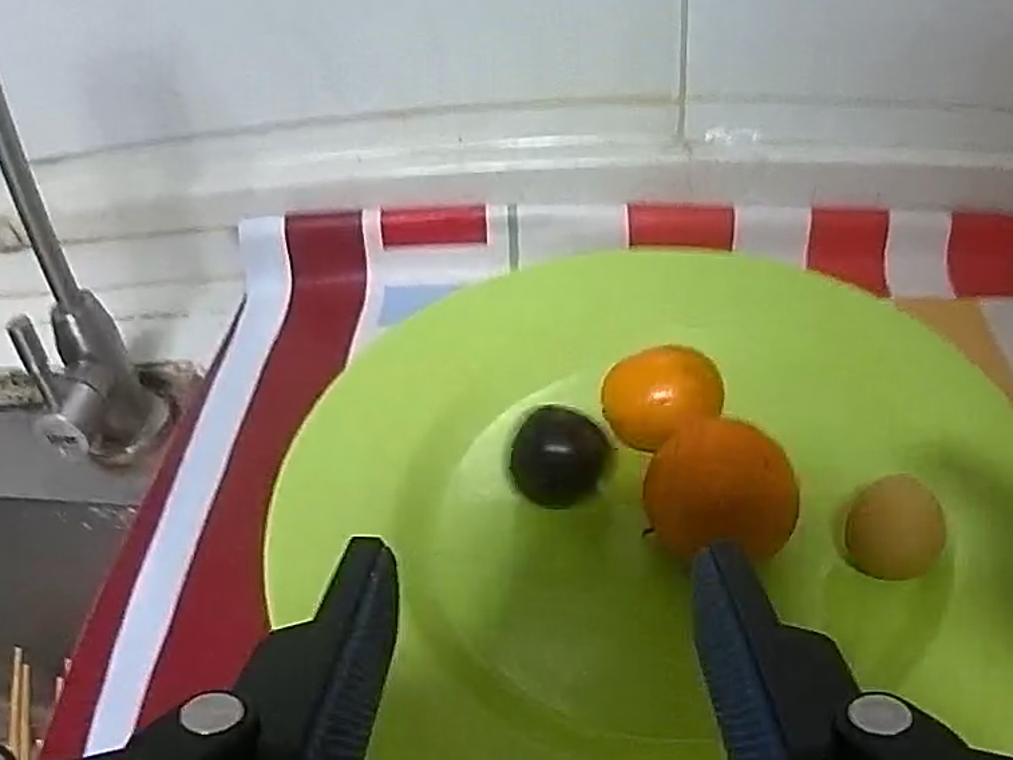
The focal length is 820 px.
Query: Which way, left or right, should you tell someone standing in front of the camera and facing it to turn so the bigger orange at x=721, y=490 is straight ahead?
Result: left
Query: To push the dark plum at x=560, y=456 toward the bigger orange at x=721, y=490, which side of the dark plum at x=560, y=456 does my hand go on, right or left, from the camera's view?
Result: left
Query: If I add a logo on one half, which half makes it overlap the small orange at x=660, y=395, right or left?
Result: right
